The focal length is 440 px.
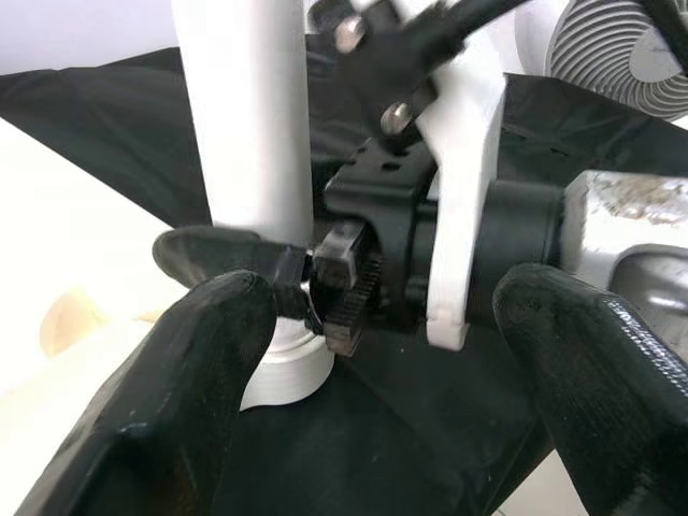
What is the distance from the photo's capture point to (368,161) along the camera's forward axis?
0.461 ft

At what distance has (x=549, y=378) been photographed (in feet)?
0.257

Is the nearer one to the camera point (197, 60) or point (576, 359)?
point (576, 359)

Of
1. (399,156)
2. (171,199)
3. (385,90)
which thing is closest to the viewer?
(385,90)

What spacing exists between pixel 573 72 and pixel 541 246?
0.526 meters

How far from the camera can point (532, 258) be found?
116 millimetres

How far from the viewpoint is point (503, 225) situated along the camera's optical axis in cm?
11.9

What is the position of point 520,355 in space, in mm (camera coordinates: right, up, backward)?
(36, -21, -91)

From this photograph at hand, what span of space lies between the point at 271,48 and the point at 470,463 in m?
0.188

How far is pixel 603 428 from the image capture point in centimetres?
6.4

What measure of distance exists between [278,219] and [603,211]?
99 mm

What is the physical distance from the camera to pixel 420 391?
22.2 centimetres

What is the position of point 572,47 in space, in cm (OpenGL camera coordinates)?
(27.0, 25.1, -51.9)

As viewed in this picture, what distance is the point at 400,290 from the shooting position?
0.132 m

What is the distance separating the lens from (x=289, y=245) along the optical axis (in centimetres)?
14.0

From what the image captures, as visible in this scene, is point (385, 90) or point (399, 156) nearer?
point (385, 90)

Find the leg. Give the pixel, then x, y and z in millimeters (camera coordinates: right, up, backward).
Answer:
(242, 118), at (-33, 44, -137)

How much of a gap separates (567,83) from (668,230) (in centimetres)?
52.6

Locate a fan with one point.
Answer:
[629, 54]
